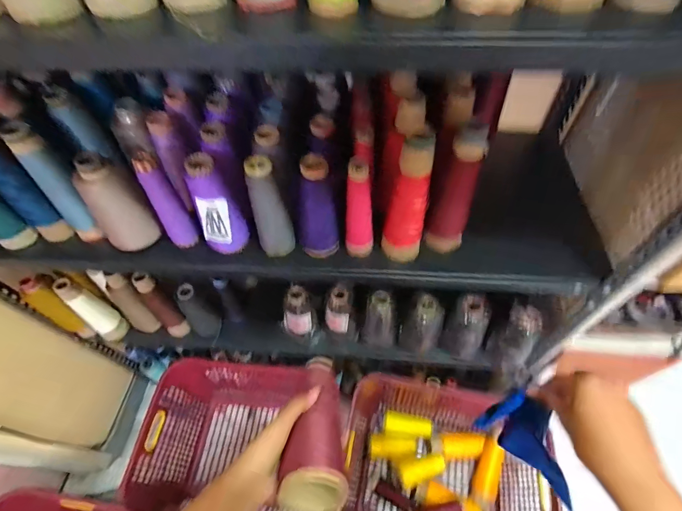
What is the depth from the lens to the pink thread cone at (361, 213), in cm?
57.9
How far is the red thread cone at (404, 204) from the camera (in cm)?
55.1
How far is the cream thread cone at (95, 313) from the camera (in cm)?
88.2
